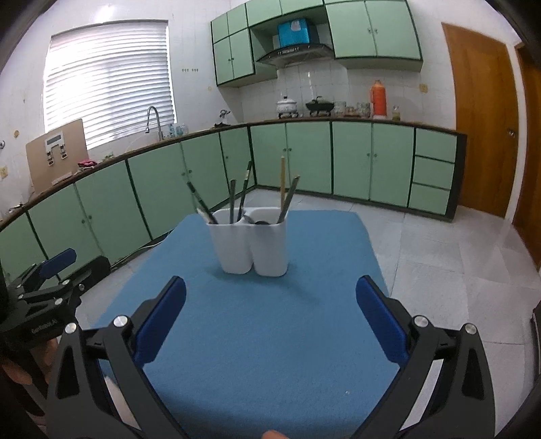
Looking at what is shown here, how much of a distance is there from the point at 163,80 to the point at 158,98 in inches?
8.99

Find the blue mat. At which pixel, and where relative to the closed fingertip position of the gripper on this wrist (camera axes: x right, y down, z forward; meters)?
(270, 320), offset (-0.004, 0.126, 0.185)

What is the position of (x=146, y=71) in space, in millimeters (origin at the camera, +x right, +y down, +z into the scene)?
(-1285, -1547, 1412)

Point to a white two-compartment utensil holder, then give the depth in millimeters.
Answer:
(252, 246), 383 millimeters

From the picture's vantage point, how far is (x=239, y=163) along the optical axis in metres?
2.135

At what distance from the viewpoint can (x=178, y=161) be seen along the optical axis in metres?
1.522

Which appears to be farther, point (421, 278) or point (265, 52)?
point (265, 52)

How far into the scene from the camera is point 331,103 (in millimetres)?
1729

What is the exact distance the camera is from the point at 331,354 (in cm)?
24.4

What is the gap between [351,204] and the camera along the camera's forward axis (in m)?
1.811

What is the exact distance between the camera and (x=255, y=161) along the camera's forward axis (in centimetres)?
227.6

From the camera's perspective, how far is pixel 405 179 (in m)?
1.425

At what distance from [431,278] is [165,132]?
257.3 centimetres

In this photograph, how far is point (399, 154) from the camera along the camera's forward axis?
1.371m

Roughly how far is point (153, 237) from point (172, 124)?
1.241 metres

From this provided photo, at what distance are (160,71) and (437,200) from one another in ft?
9.630

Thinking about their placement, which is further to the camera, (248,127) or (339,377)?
(248,127)

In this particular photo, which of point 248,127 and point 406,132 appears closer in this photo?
point 406,132

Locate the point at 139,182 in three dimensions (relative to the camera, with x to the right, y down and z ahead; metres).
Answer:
(-0.981, -0.290, 1.299)
